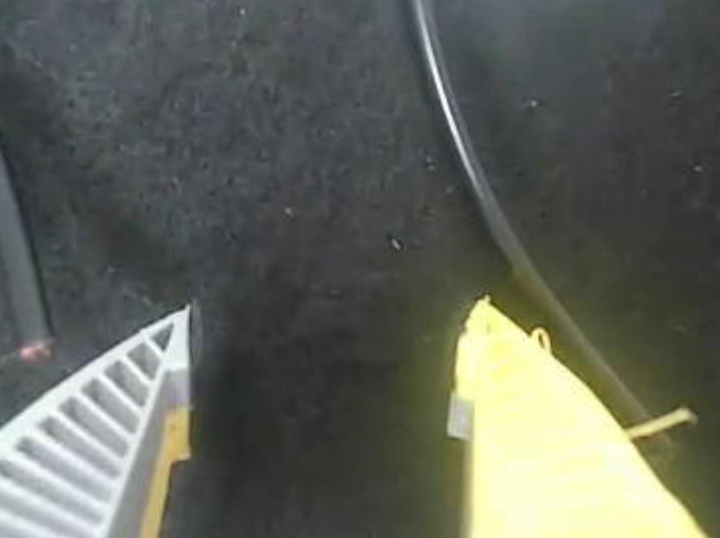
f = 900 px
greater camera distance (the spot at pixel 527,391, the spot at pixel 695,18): The spot at pixel 695,18
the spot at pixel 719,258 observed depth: 14 cm
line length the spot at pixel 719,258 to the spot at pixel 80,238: 9 cm
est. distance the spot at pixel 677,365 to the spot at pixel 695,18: 5 cm
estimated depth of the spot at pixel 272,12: 13 cm
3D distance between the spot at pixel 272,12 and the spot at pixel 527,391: 6 cm
